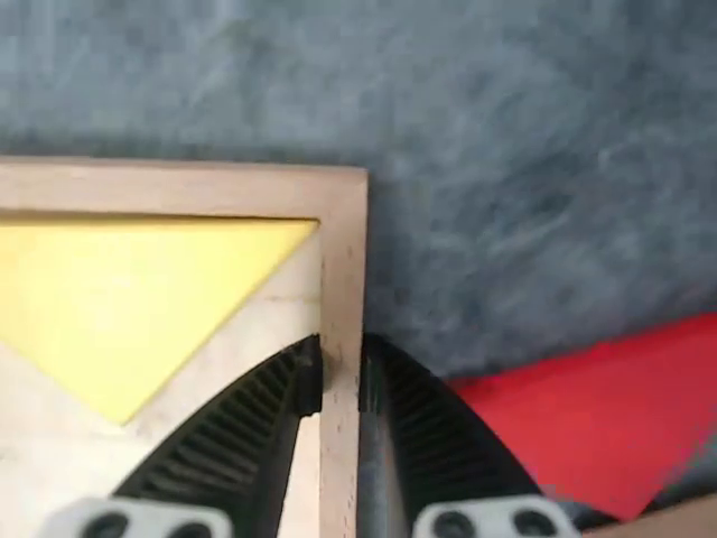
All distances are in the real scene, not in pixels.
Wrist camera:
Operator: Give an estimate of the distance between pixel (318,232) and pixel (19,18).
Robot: The estimated distance from pixel (19,18) to pixel (318,232) is 7.8 centimeters.
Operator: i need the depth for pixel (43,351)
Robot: Pixel (43,351) lies at roughly 12.8 centimeters from the camera.
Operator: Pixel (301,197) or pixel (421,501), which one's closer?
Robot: Of pixel (421,501) and pixel (301,197), the lower depth value goes to pixel (421,501).
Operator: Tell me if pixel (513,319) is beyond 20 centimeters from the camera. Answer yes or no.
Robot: no
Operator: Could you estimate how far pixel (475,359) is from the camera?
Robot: The camera sees pixel (475,359) at a depth of 12.6 centimeters.
